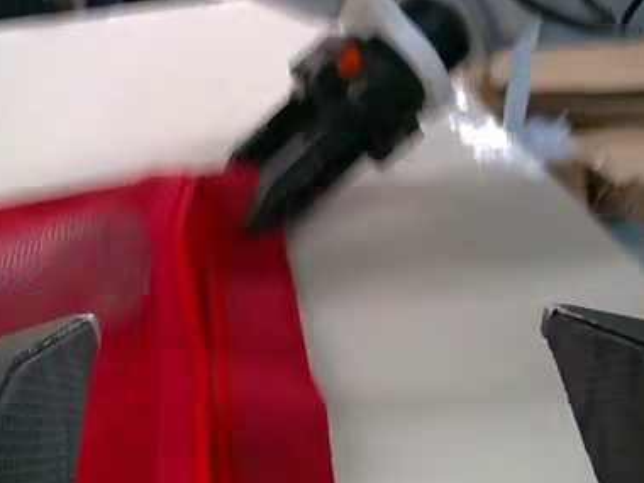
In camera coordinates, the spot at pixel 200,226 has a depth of 289 mm.
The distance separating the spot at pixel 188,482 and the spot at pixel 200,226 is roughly 126 mm.
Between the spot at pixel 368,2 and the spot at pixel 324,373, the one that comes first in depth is the spot at pixel 324,373.
